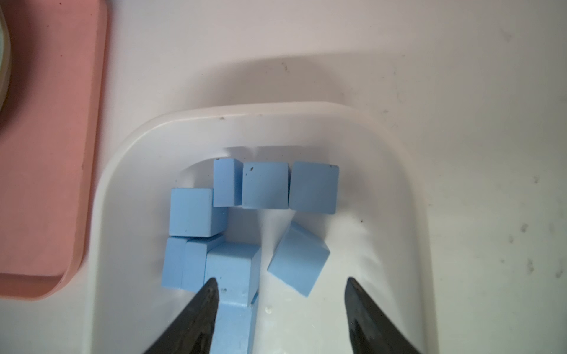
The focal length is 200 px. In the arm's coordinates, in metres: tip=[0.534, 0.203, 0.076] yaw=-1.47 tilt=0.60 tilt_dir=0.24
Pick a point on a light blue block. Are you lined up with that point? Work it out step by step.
Light blue block: at (302, 252)
Where the gripper would land if it went straight down: (287, 268)
Offset right in the image ≈ 0.009 m
Offset up in the image ≈ 0.010 m
Image right, in the arm's axes = (cos(yaw), sin(yaw)) = (cos(-1.47), sin(-1.47)) = (0.101, -0.995)
Image up, in the arm's axes = (-sin(yaw), cos(yaw)) = (0.995, 0.101)
Move = offset right · image right + offset up · image up = 0.009 · (0.101, -0.995) + 0.010 · (0.995, 0.101) = (0.011, -0.008) m
New position = tip + move = (0.534, 0.203) + (0.011, -0.008) = (0.545, 0.195) m
Distance to move = √(0.011² + (-0.008)²) = 0.014 m
Lined up (within 0.02 m)? 0.014 < 0.02, so yes
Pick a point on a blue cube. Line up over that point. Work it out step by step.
Blue cube: at (195, 220)
Where the gripper would land if it went straight down: (287, 268)
Offset right in the image ≈ -0.061 m
Offset up in the image ≈ 0.027 m
Image right, in the arm's axes = (cos(yaw), sin(yaw)) = (cos(-1.47), sin(-1.47)) = (0.101, -0.995)
Image up, in the arm's axes = (-sin(yaw), cos(yaw)) = (0.995, 0.101)
Move = offset right · image right + offset up · image up = -0.061 · (0.101, -0.995) + 0.027 · (0.995, 0.101) = (0.021, 0.063) m
New position = tip + move = (0.534, 0.203) + (0.021, 0.063) = (0.555, 0.266) m
Distance to move = √(0.021² + 0.063²) = 0.066 m
Lined up before moving (within 0.02 m)? 0.066 ≥ 0.02, so no
